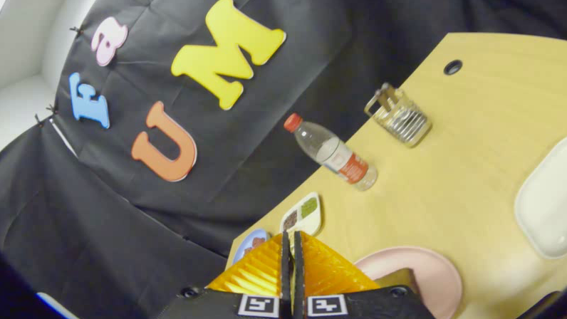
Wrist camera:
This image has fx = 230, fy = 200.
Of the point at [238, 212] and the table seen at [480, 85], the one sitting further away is the point at [238, 212].
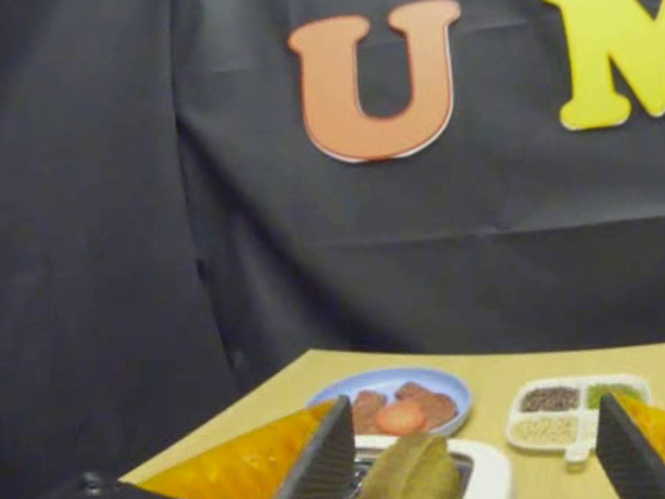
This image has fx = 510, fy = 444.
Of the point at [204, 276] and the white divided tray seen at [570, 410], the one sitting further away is the point at [204, 276].
